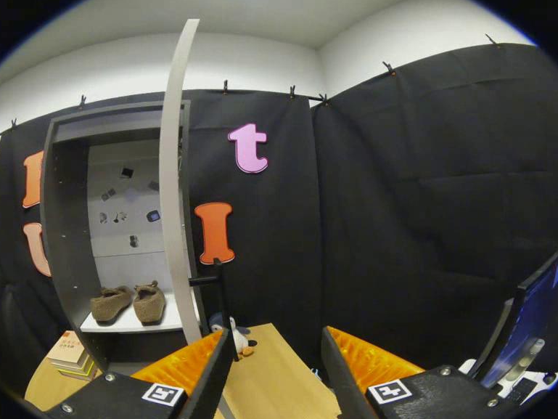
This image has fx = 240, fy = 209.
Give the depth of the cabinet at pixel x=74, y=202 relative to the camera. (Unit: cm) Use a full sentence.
In this image, the depth of the cabinet at pixel x=74, y=202 is roughly 56.2cm.
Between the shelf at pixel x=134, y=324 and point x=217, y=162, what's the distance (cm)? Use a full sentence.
Taking depth into account, the shelf at pixel x=134, y=324 and point x=217, y=162 are 99.0cm apart.
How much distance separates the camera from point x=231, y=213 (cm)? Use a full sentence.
The estimated depth of point x=231, y=213 from the camera is 122.0cm.
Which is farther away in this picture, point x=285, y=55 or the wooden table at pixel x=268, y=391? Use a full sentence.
For point x=285, y=55 versus the wooden table at pixel x=268, y=391, the deeper object is point x=285, y=55.
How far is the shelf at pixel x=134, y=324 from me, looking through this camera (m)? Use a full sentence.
From where the picture was taken, the shelf at pixel x=134, y=324 is about 0.478m away.
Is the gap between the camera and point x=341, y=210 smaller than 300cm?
Yep.
